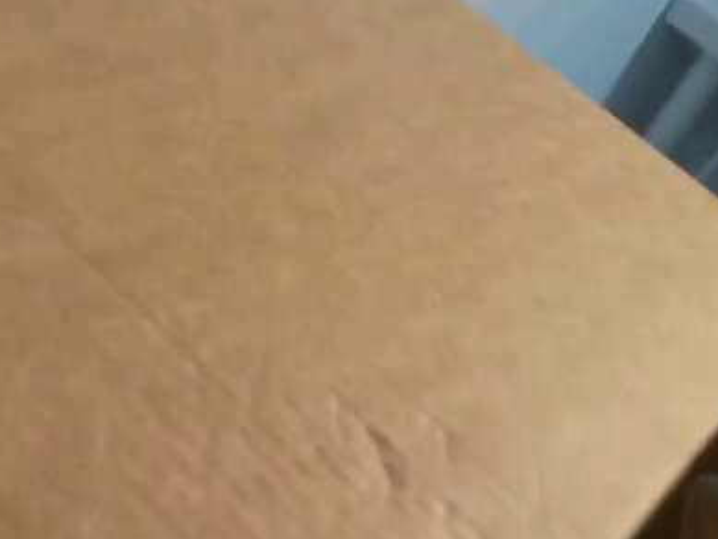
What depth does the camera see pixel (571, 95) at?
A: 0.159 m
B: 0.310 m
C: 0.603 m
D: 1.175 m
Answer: B
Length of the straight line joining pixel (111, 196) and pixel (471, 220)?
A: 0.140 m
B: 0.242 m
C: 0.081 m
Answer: C
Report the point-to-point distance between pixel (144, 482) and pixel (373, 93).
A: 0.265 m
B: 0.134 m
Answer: B
